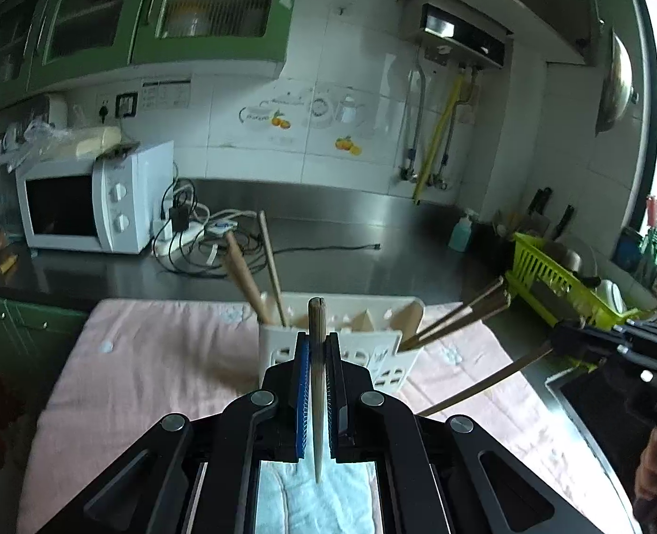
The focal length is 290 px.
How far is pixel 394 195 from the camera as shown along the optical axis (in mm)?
1071

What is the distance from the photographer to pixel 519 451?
0.960 feet

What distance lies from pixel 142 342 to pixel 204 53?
0.586 m

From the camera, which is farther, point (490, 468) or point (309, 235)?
point (309, 235)

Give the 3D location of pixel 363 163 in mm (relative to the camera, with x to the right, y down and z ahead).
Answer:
(128, -370, 988)

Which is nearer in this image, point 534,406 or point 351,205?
point 534,406

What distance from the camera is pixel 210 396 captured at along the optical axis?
1.074 ft

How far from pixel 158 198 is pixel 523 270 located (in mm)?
1048

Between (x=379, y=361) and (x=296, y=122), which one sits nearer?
(x=379, y=361)

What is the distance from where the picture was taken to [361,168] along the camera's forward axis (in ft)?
3.268

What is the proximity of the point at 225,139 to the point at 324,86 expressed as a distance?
0.373 meters

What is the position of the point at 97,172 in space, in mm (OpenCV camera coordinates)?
(-513, -212, 467)

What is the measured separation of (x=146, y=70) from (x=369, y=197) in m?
0.856

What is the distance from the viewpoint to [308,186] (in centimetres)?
97.0

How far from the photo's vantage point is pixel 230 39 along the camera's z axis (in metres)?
0.452

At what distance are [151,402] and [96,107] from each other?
980 millimetres

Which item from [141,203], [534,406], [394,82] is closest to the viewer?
[534,406]

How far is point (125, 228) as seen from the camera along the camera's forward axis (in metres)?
0.556

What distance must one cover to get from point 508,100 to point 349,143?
63.6 centimetres

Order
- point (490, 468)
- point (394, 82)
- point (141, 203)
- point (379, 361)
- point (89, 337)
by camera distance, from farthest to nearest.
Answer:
point (394, 82) → point (141, 203) → point (89, 337) → point (379, 361) → point (490, 468)

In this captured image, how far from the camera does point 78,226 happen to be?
0.521 m

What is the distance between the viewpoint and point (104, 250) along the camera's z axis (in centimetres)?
56.8

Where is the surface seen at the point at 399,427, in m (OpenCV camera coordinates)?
(0.019, 0.043, 0.067)
